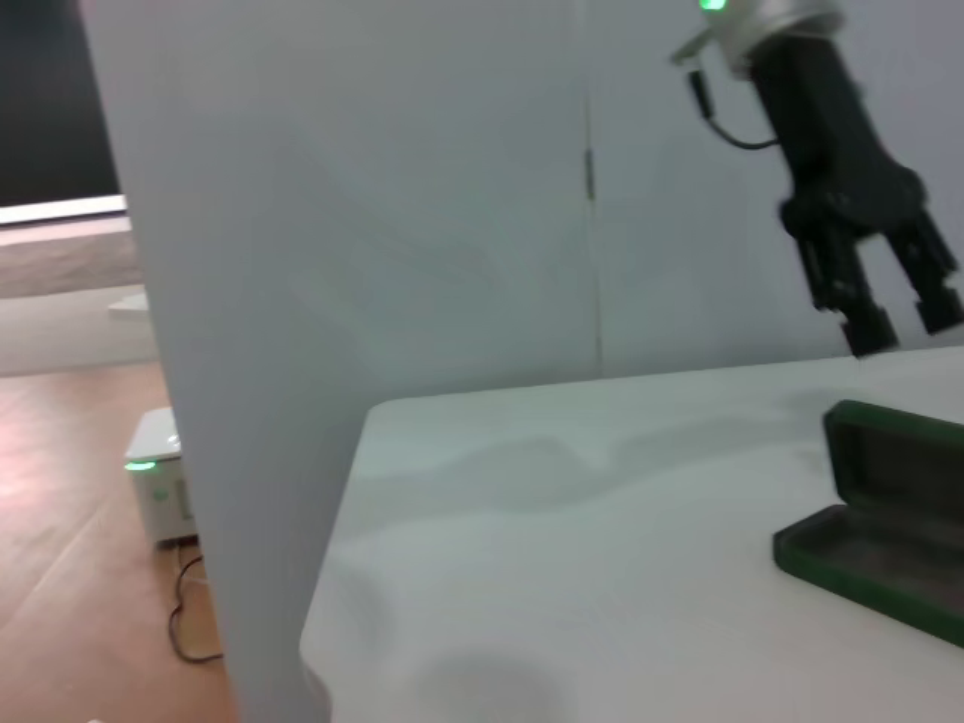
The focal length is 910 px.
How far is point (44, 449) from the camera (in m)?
2.597
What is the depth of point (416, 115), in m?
0.721
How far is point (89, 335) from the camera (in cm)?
348.0
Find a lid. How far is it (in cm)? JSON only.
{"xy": [898, 460], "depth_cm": 50.7}
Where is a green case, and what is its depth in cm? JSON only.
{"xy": [884, 550], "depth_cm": 48.6}
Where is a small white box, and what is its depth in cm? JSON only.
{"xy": [158, 481], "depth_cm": 201.7}
